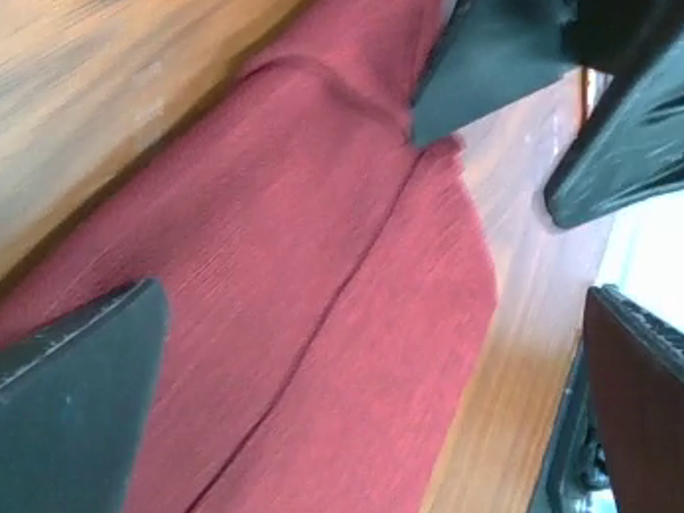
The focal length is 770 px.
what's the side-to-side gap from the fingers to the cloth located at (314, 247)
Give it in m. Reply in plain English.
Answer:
The left-right offset of the cloth located at (314, 247) with respect to the end effector is 0.018 meters to the left.
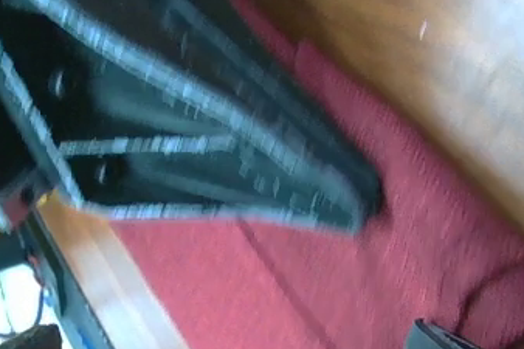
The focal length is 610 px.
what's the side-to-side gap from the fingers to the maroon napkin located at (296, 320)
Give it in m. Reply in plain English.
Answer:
The left-right offset of the maroon napkin located at (296, 320) with respect to the end effector is 0.021 meters to the right.
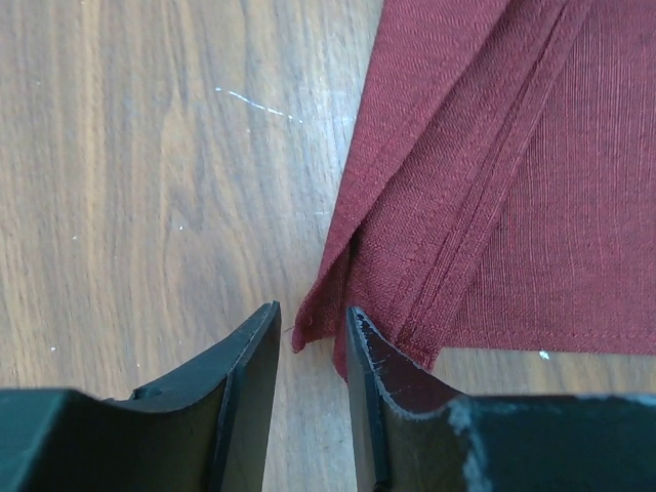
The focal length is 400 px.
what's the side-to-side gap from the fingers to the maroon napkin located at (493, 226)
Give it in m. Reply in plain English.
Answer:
The left-right offset of the maroon napkin located at (493, 226) with respect to the end effector is 0.067 meters to the right.
